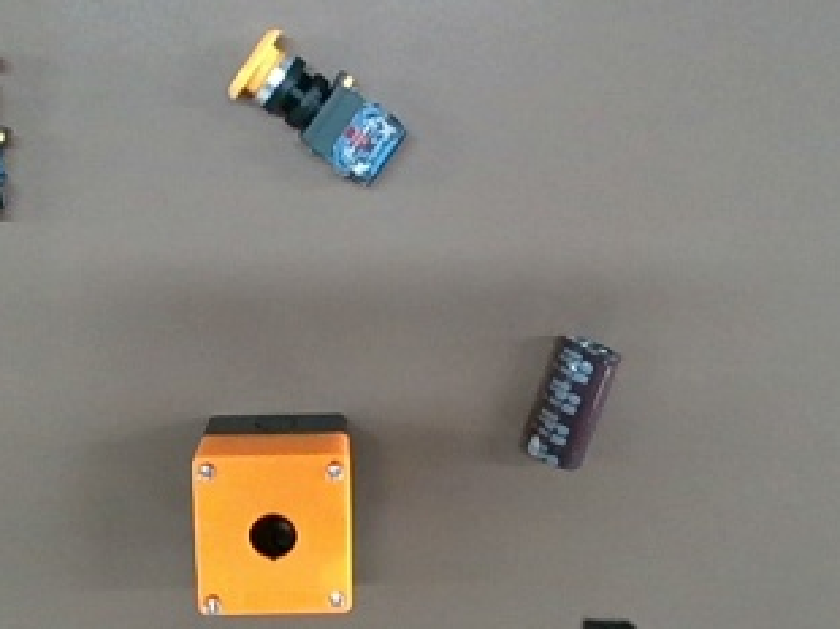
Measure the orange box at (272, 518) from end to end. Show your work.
Actual span ≈ 9.5 cm
Endpoints: (271, 415), (274, 613)
Apparent span = √((274 - 271)² + (613 - 415)²) = 198 px
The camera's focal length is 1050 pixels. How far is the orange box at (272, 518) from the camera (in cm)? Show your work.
Distance from the camera = focal length · actual span / apparent span = 1050 · 9.5 / 198 = 50.4 cm
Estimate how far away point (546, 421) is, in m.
0.524
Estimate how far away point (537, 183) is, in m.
0.520
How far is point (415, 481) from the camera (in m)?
0.547
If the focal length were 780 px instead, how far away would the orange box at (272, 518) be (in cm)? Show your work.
Distance from the camera = focal length · actual span / apparent span = 780 · 9.5 / 198 = 37.4 cm
